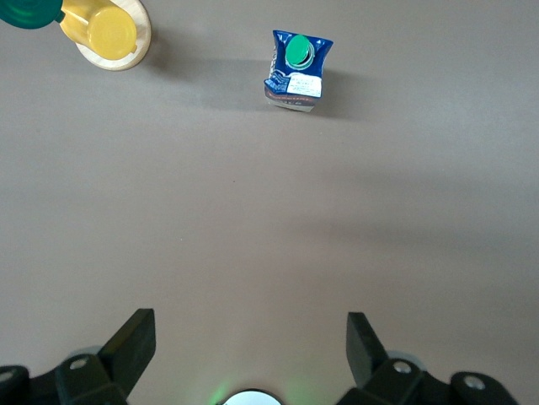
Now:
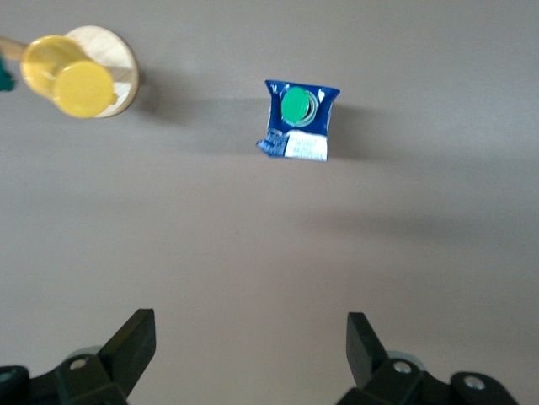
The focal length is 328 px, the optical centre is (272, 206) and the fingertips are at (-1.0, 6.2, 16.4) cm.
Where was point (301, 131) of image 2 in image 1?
[300, 73]
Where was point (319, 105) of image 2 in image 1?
[316, 53]
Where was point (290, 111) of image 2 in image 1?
[293, 55]
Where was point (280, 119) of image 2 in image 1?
[284, 63]
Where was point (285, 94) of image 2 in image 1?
[289, 41]
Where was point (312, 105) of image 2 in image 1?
[310, 52]
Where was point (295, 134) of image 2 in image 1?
[296, 75]
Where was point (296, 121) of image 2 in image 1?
[297, 64]
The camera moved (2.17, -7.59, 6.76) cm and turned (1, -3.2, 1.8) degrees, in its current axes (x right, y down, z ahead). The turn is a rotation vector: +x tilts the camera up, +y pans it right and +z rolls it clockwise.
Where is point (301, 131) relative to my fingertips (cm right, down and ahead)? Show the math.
In image 1: (300, 73)
Lens distortion: small
With the camera's turn undone = (300, 73) rotated by (-1, 3.2, -1.8) degrees = (314, 78)
Parallax in y = 78 - 131 = -53 px
Pixels from centre = 78 - 206 = -128 px
Depth = (focal length · move down - pixels from centre · move ahead) / parallax = (328 · (-7.59) - (-128) · 6.76) / (-53) = (-2489.52 - (-865.28)) / (-53) = -1624.24 / (-53) = 30.6 cm
Right of the camera = (x - centre x) · depth / focal length = (301 - 272) · 30.6 / 328 = 2.7 cm
Down from the camera = (y - centre y) · depth / focal length = (131 - 206) · 30.6 / 328 = -7.0 cm
Offset = (right, down, depth) - fingertips = (2.7, -7.0, 30.6) - (-1.0, 6.2, 16.4) = (3.7, -13.2, 14.2) cm
Between the fingers? no
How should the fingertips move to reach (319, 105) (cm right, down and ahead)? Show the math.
In image 1: (316, 53)
Lens distortion: small
With the camera's turn undone = (316, 53) rotated by (-1, 3.2, -1.8) degrees = (330, 57)
Parallax in y = 57 - 105 = -48 px
Pixels from centre = 57 - 206 = -149 px
Depth = (focal length · move down - pixels from centre · move ahead) / parallax = (328 · (-7.59) - (-149) · 6.76) / (-48) = (-2489.52 - (-1007.24)) / (-48) = -1482.28 / (-48) = 30.9 cm
Right of the camera = (x - centre x) · depth / focal length = (319 - 272) · 30.9 / 328 = 4.4 cm
Down from the camera = (y - centre y) · depth / focal length = (105 - 206) · 30.9 / 328 = -9.5 cm
Offset = (right, down, depth) - fingertips = (4.4, -9.5, 30.9) - (-1.0, 6.2, 16.4) = (5.4, -15.7, 14.5) cm
Between the fingers? no
